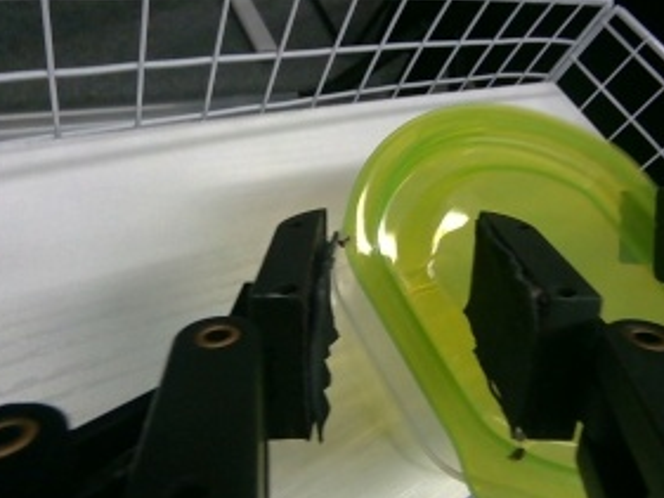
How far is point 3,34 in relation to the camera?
0.870m

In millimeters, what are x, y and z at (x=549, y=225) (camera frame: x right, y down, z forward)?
(68, -7, 156)

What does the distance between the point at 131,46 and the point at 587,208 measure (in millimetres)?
999

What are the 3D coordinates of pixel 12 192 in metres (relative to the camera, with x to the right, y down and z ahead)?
(-0.092, -0.016, 0.151)

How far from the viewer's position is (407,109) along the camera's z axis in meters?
0.235

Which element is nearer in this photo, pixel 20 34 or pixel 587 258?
pixel 587 258

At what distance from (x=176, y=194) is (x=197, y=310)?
0.137ft

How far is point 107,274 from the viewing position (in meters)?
0.148

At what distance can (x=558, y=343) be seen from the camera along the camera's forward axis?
0.070 m

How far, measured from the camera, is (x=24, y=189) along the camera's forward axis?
0.152 metres

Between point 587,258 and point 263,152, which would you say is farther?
point 263,152

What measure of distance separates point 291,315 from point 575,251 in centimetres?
11.7

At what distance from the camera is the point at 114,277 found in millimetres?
148

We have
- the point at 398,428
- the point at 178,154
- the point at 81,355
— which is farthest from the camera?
the point at 178,154

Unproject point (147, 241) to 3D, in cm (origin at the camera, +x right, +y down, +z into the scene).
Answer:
(-5.5, -0.2, 15.7)

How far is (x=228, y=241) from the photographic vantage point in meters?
0.167

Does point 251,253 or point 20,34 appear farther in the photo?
point 20,34

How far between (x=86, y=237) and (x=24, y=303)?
0.025 m

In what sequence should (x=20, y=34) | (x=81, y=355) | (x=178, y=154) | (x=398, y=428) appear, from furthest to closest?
(x=20, y=34) → (x=178, y=154) → (x=398, y=428) → (x=81, y=355)

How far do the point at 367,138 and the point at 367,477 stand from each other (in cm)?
13.4

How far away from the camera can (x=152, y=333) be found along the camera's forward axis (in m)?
0.143

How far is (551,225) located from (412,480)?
3.43 inches

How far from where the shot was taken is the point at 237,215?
0.173m
